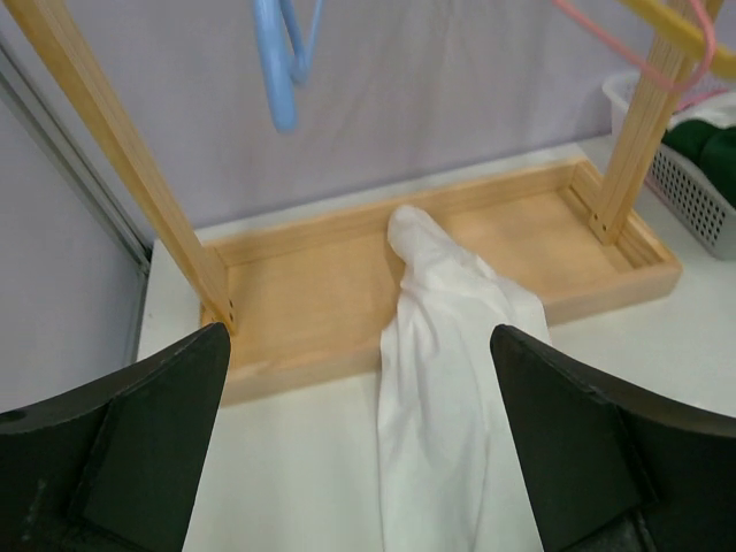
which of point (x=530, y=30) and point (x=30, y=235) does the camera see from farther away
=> point (x=530, y=30)
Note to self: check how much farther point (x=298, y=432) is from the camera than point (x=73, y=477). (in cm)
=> 42.0 cm
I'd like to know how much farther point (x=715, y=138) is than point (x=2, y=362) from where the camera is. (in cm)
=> 10.4 cm
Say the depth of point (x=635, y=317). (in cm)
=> 53.1 cm
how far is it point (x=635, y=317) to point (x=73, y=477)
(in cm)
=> 58.7 cm
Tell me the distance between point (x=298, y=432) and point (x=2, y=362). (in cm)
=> 29.1 cm
